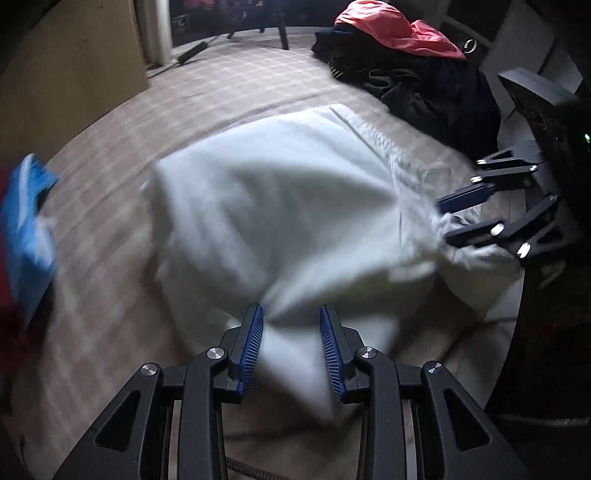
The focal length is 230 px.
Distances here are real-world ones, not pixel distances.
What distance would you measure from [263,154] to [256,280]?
8.1 cm

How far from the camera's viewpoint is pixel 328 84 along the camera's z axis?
0.942 ft

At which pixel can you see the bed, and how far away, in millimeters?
(221,92), 252 millimeters

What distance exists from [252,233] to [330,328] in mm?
66

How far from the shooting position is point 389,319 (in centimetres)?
12.9

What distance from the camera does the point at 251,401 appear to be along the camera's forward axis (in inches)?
4.66

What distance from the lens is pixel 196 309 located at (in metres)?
0.115

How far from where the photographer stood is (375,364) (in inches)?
2.66

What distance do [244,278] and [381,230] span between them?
0.088 meters

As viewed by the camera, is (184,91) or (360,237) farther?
(184,91)

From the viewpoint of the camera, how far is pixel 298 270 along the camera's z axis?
0.126 meters

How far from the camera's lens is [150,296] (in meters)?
0.138

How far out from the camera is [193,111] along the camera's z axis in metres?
0.230

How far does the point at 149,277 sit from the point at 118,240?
2.00 inches

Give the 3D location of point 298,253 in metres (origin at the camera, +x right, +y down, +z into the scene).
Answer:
(0.003, 0.003, 0.130)

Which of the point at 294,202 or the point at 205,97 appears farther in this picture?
the point at 205,97

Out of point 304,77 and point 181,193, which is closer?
point 181,193

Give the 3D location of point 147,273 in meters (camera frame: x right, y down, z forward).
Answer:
(-0.109, 0.019, 0.145)
